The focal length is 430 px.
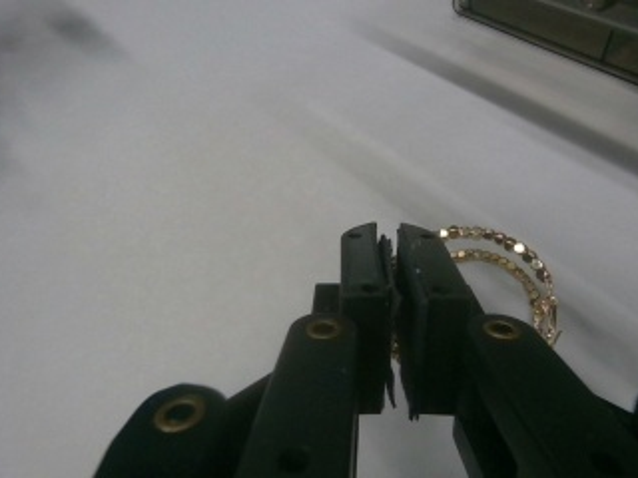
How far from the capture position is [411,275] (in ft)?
0.272

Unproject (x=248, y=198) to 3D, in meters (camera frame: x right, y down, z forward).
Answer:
(-0.030, -0.018, 0.190)

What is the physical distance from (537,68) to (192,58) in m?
0.189

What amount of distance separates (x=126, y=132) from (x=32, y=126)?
66mm

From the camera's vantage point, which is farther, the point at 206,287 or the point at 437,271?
the point at 206,287

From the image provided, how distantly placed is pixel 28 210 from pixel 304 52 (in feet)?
0.525

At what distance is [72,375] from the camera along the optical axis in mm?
162

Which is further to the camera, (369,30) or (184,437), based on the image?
(369,30)

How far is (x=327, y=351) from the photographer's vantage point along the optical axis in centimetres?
6.5

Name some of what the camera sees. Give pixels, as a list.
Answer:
- gold beaded bracelet (509,261)

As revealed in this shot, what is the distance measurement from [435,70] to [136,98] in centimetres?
16.4

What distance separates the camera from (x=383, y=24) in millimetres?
236

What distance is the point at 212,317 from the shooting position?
162 mm

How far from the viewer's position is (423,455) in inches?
4.79

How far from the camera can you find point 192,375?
0.498 ft

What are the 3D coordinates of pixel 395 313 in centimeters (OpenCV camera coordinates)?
(1.5, 1.5, 8.4)

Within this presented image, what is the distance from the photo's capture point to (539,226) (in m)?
0.151

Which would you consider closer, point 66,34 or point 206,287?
point 206,287
